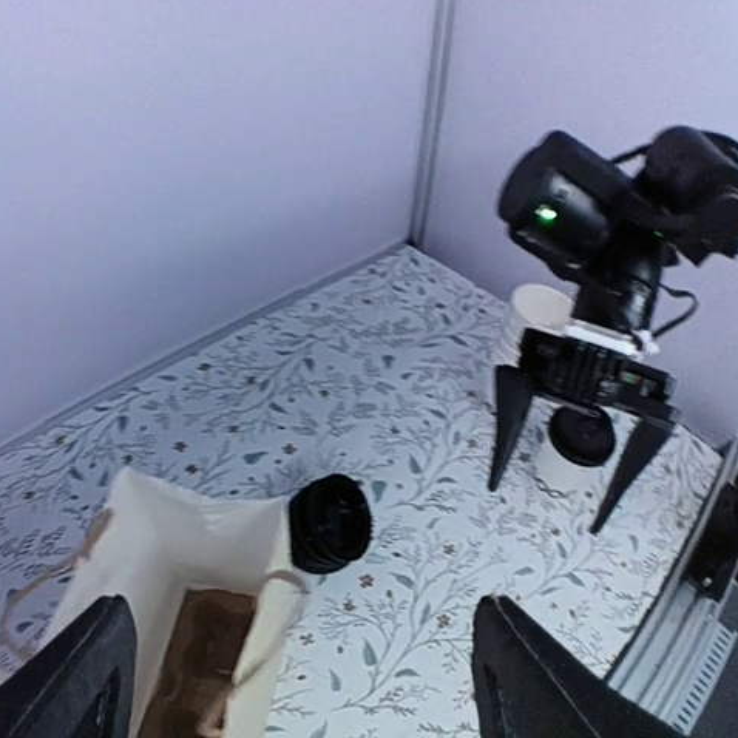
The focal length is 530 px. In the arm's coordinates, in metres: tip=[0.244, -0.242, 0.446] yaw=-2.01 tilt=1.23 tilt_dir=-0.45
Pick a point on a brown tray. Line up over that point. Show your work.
Brown tray: pixel (206, 658)
Where the gripper would land: below the image
Offset right in the image ≈ -0.077 m
Offset up in the image ≈ 0.079 m
Image right, in the arm's axes = (cos(yaw), sin(yaw)) = (cos(-2.01), sin(-2.01)) = (-0.425, -0.905)
Image up, in the arm's axes = (-sin(yaw), cos(yaw)) = (0.905, -0.425)
Move = offset right × image right + offset up × image up = -0.077 × (-0.425, -0.905) + 0.079 × (0.905, -0.425) = (0.104, 0.036) m
New position = tip + move = (0.244, -0.242) + (0.104, 0.036) = (0.348, -0.206) m
Length of the move = √(0.104² + 0.036²) = 0.110 m
Lined up before moving (within 0.02 m)? 0.110 ≥ 0.02, so no
